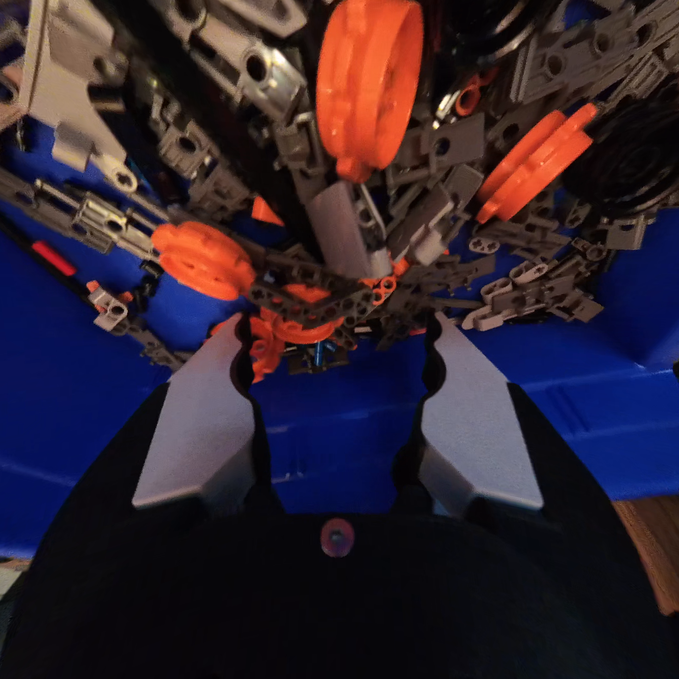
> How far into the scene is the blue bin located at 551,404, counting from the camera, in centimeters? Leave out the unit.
14.2
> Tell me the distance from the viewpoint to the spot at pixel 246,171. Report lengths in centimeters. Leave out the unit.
8.5
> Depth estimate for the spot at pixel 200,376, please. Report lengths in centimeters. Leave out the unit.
9.0
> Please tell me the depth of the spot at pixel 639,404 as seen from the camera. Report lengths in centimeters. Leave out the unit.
13.6
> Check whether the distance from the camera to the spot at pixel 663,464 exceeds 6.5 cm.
yes
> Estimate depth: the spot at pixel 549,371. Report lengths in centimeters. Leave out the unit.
15.1
